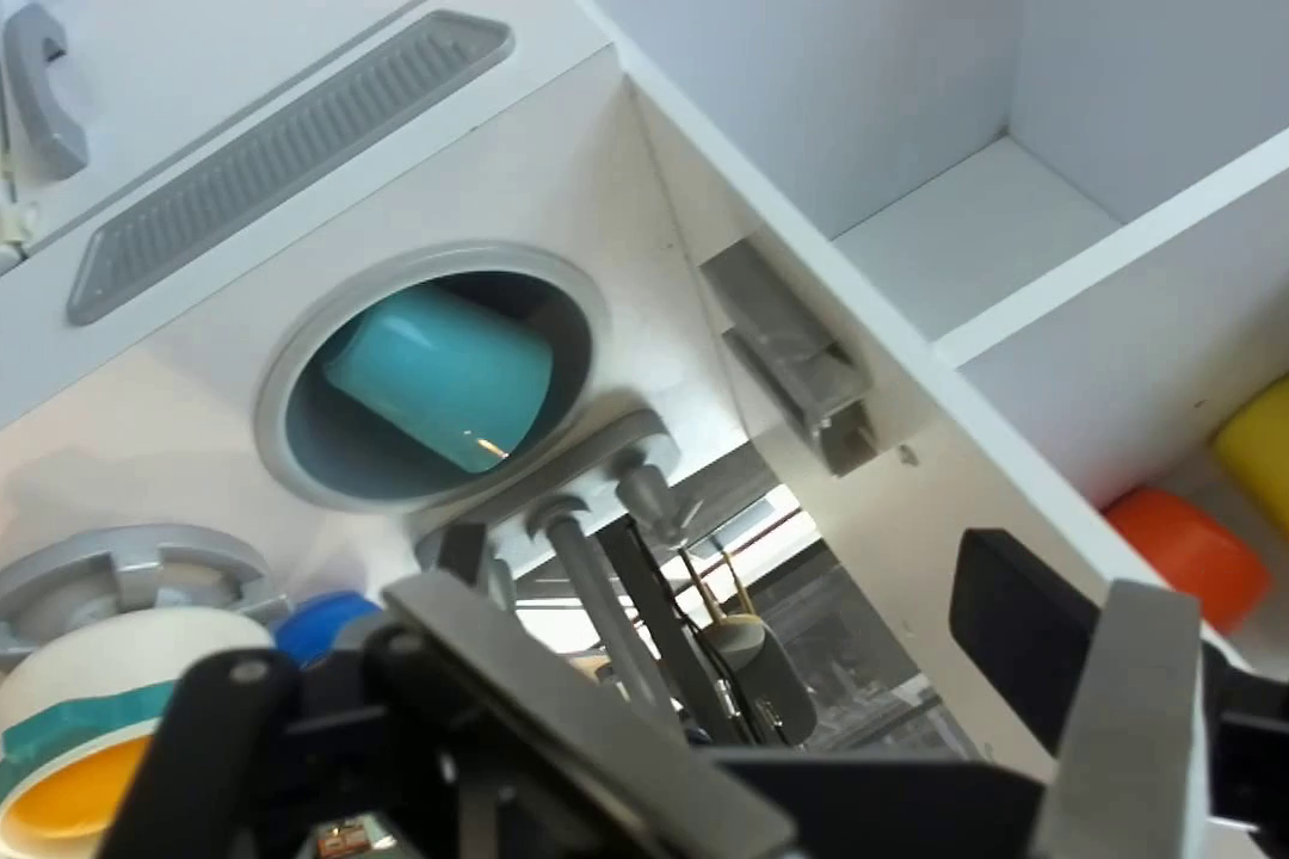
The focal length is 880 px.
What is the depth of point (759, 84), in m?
0.445
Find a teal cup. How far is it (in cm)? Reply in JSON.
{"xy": [441, 365], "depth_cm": 37.1}
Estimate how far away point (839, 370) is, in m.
0.251
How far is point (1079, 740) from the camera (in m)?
0.089
